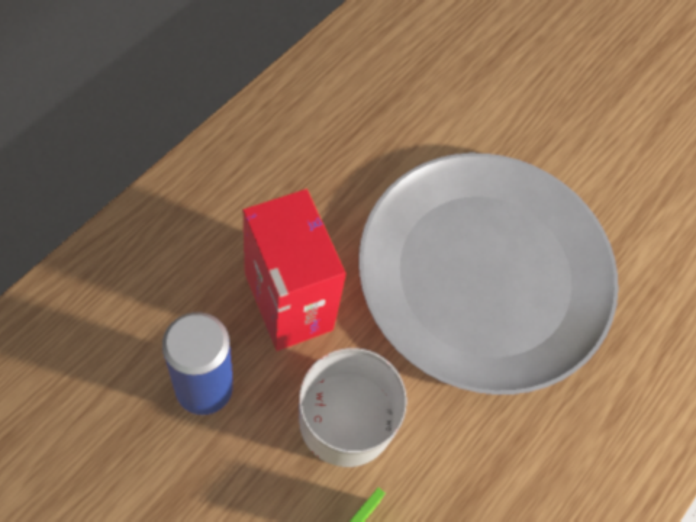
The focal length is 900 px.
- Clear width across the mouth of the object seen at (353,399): 4 inches
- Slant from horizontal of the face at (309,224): 0°
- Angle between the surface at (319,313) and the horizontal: 90°
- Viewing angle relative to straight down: 25°
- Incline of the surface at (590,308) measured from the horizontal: 24°
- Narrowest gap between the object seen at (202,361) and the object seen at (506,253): 6 inches
